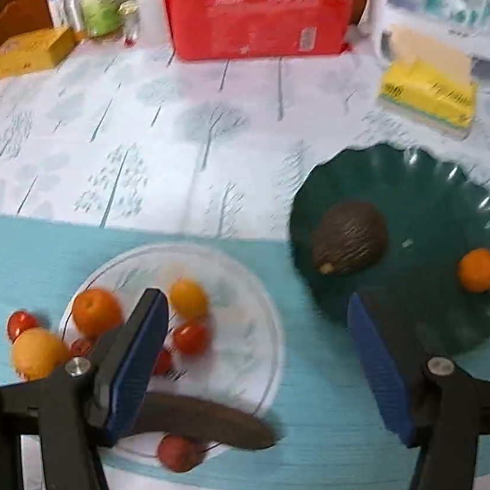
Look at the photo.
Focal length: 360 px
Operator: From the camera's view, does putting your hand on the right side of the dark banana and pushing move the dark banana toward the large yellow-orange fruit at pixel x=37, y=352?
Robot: Yes.
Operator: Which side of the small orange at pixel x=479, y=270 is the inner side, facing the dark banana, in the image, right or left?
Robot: Left.
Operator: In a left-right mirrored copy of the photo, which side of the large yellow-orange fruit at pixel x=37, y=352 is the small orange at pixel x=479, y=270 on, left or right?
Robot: Left.
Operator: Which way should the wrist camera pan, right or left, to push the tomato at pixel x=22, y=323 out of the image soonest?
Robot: Right.
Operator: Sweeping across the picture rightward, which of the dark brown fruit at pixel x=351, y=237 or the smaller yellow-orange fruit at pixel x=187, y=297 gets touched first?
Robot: The smaller yellow-orange fruit.
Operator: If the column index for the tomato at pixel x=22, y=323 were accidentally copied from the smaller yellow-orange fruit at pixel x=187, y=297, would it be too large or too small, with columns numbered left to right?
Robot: Too large.
